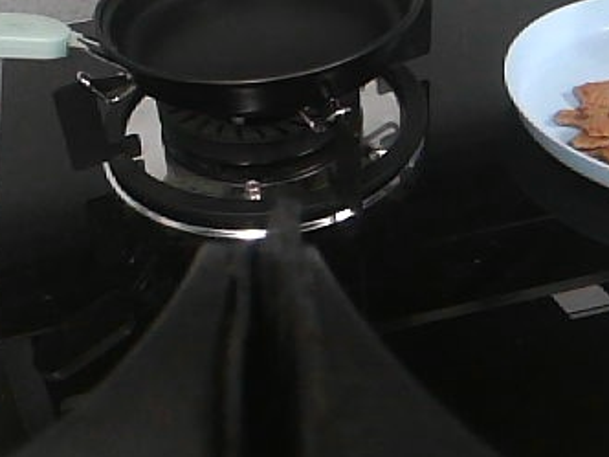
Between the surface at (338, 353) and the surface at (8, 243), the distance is 38.7 cm.
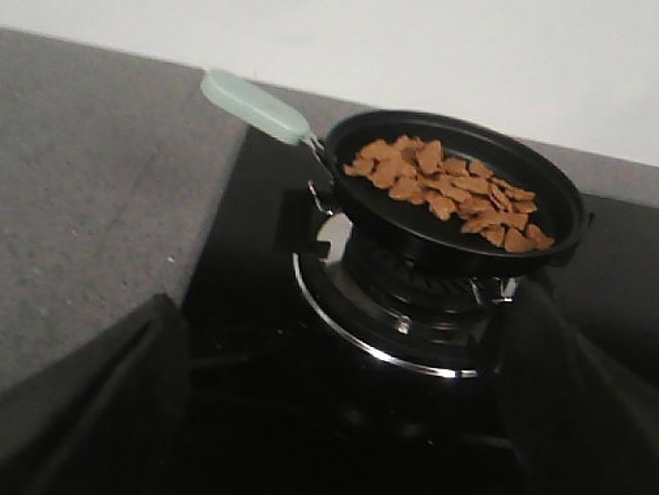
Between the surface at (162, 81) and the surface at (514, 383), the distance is 55.2 cm.
